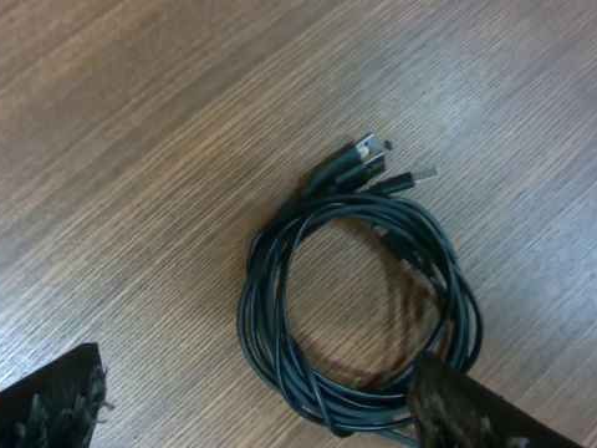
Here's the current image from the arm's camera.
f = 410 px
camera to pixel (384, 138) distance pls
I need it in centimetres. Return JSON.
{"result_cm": 22.3}
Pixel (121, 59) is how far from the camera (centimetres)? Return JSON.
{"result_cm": 18.9}
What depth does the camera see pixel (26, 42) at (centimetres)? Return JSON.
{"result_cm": 17.9}
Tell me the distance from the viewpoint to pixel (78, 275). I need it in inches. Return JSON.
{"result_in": 7.1}
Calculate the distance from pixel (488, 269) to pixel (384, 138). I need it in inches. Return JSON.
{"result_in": 3.7}
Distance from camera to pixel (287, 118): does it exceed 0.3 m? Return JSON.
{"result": false}
